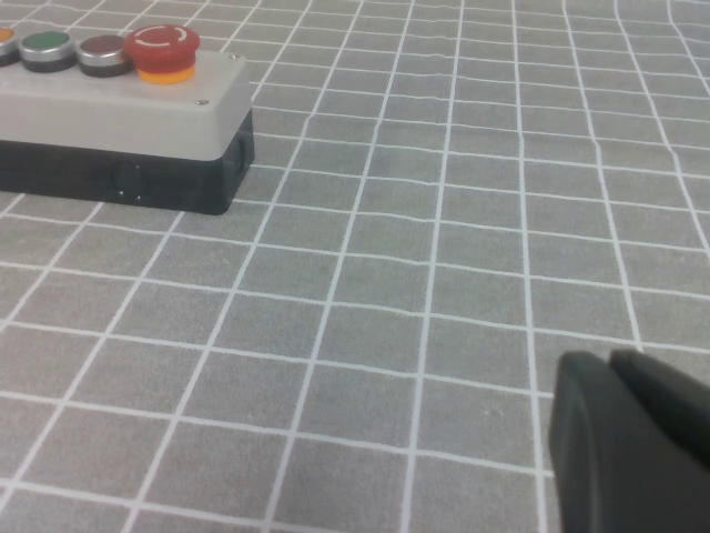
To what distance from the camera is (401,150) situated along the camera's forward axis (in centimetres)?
44.2

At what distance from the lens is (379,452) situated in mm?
262

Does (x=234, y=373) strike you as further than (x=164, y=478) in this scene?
Yes

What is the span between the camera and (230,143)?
37.4 centimetres

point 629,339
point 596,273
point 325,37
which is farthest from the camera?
point 325,37

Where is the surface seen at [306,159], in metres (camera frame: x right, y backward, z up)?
(-0.025, -0.432, 0.074)

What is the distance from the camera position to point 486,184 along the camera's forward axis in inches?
16.15

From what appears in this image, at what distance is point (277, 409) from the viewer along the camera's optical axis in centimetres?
27.8

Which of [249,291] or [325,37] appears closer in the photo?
[249,291]

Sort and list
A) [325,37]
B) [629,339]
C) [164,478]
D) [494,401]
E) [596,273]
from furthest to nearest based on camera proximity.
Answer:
1. [325,37]
2. [596,273]
3. [629,339]
4. [494,401]
5. [164,478]

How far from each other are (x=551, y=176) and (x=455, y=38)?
0.744ft

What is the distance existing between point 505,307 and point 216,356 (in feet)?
0.457

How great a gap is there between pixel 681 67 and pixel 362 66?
260 mm

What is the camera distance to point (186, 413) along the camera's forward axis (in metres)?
0.277

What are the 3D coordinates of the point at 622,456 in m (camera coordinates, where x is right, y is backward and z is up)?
(0.028, -0.068, -0.018)

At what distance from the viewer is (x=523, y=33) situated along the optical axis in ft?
1.963

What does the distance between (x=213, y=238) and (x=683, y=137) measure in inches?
12.75

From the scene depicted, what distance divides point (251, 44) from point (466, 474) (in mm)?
439

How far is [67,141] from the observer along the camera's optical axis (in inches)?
14.47

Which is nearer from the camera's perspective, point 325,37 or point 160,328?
point 160,328

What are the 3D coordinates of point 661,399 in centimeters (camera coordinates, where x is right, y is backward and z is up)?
(4.1, -8.9, -1.6)

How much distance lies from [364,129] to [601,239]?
7.00 inches

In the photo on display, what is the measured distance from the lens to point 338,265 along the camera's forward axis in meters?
0.350
